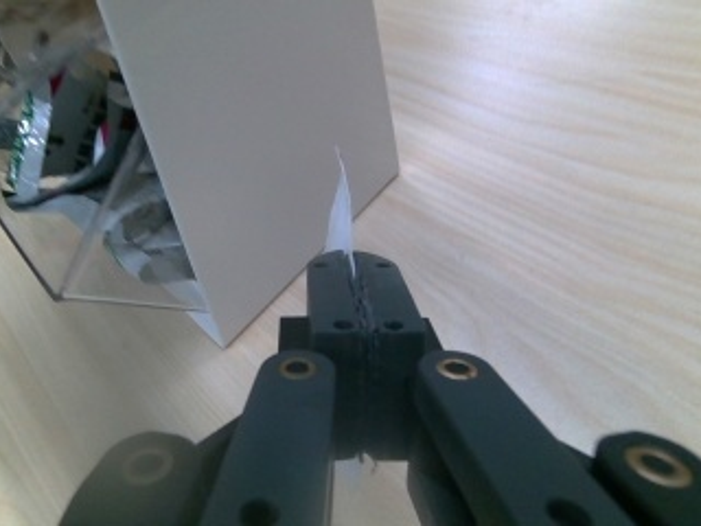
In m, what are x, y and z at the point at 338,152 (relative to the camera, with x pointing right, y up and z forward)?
(-0.006, 0.047, 0.203)

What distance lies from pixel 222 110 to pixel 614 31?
245 mm

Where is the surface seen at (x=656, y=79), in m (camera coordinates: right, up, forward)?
(0.153, 0.092, 0.253)

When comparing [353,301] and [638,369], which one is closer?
[353,301]

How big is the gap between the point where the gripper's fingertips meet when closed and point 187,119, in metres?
0.074

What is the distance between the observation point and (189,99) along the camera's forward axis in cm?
13.8

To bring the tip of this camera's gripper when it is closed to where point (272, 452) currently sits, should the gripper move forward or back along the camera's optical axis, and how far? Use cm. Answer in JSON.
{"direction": "back", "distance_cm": 5.9}

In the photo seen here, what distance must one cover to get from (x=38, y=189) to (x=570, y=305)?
8.92 inches

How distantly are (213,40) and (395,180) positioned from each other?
0.132 meters

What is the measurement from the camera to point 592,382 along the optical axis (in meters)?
0.176

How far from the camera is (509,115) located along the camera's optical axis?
26.0cm

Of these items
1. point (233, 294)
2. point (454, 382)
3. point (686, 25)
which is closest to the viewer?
point (454, 382)

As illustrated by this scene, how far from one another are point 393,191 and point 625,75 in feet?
0.446

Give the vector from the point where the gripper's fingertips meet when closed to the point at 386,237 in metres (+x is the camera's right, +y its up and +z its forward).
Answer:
(0.018, 0.018, 0.117)

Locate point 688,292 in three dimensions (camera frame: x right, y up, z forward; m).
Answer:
(0.124, -0.011, 0.188)

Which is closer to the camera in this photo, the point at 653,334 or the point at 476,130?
the point at 653,334

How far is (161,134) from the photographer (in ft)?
0.445

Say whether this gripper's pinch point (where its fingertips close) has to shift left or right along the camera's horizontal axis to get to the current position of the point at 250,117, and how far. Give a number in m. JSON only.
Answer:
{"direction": "left", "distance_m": 0.032}

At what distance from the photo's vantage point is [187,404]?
7.79 inches

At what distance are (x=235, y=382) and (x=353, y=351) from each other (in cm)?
13.3

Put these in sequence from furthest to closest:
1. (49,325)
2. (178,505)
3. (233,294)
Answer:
(49,325) > (233,294) > (178,505)

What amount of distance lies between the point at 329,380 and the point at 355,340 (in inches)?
0.58

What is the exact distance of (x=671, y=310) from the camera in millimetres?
185

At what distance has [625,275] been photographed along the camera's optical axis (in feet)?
0.644

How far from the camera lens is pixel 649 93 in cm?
24.9

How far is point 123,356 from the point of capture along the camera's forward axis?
21.8 cm

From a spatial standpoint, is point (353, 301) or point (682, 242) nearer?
point (353, 301)
